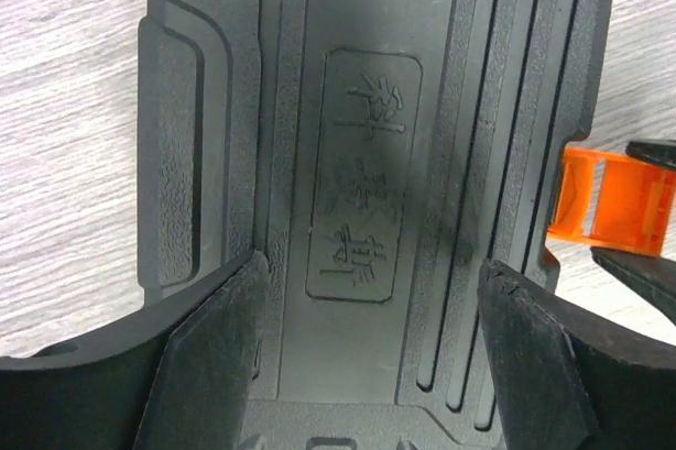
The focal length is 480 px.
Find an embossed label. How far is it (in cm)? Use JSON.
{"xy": [371, 80], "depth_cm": 13.9}
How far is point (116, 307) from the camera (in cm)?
21.6
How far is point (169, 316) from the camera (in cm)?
9.1
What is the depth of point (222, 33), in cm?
13.2
